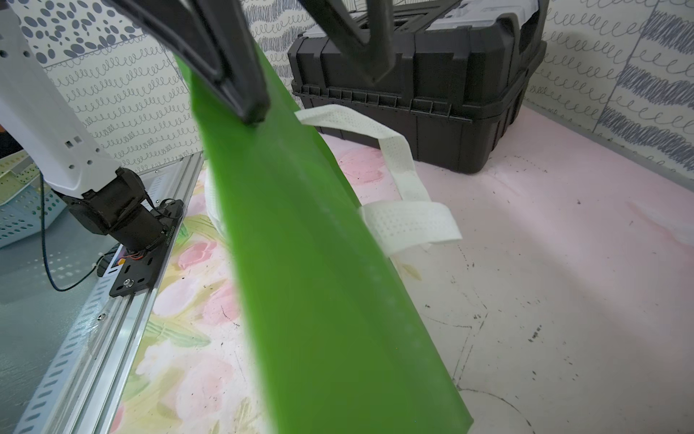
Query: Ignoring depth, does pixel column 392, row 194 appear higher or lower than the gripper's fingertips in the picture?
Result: In the picture, pixel column 392, row 194 appears higher than the gripper's fingertips.
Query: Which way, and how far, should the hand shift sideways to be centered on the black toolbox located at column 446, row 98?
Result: It's 133 mm to the right.
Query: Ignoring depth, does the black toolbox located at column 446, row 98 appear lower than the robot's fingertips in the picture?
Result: No.
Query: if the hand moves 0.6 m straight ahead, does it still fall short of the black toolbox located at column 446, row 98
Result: No.
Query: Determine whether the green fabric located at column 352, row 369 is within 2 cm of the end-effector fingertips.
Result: No.
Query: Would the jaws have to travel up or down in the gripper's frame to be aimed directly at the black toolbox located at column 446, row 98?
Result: The gripper should go up.
